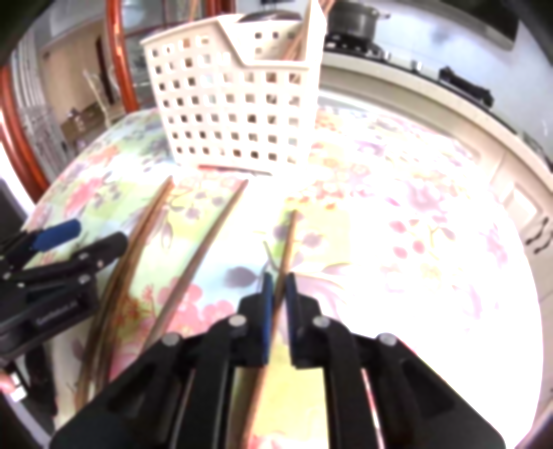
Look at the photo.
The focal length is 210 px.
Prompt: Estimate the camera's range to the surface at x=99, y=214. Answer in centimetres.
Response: Its depth is about 17.3 cm.

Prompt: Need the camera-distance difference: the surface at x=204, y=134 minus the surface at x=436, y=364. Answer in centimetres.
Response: The surface at x=204, y=134 is farther by 8.9 cm.

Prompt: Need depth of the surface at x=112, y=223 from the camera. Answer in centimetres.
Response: It's 16.5 cm away.

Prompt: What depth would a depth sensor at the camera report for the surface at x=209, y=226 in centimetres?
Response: 16.3 cm, roughly.

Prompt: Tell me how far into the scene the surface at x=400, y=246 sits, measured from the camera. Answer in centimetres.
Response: Approximately 15.1 cm.

